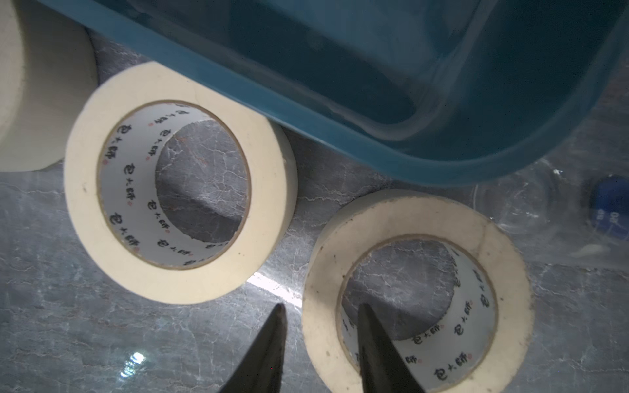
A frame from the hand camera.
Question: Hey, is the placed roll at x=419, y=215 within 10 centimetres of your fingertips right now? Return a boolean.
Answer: true

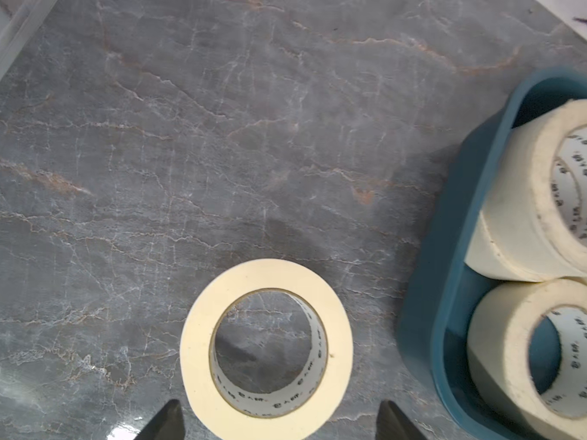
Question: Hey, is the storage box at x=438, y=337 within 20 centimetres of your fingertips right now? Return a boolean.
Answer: true

